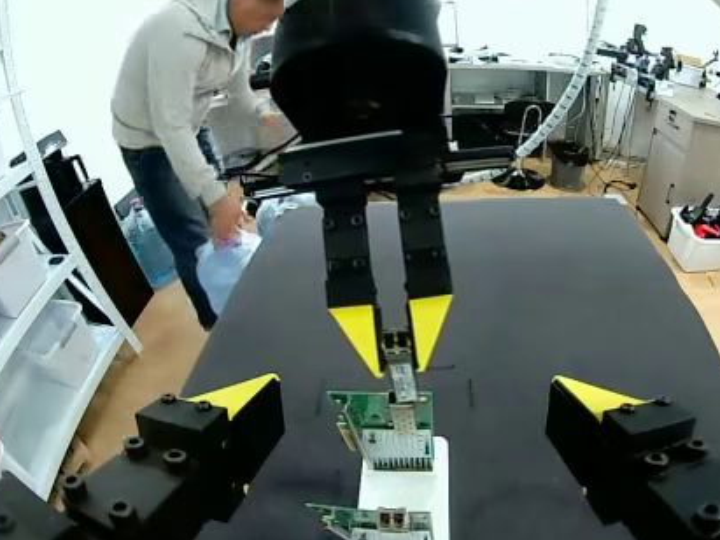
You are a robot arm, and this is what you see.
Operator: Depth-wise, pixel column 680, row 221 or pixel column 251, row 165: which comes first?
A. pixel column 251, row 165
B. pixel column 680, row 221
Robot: B
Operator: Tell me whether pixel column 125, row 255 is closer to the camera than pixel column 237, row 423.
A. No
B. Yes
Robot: A
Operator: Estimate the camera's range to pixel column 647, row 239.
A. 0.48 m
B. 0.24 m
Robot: A
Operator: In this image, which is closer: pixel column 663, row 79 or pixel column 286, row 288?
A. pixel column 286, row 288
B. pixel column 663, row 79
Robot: A
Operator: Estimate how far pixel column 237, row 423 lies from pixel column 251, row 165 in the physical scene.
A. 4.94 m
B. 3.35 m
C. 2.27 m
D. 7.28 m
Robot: C
